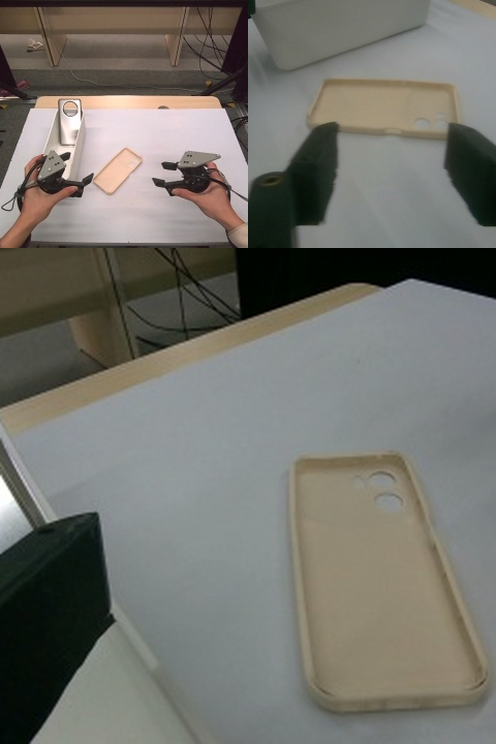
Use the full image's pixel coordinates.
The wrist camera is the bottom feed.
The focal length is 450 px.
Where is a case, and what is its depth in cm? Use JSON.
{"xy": [383, 577], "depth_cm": 24.5}
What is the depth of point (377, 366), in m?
0.428
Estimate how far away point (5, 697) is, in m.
0.061
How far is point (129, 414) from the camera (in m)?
0.380
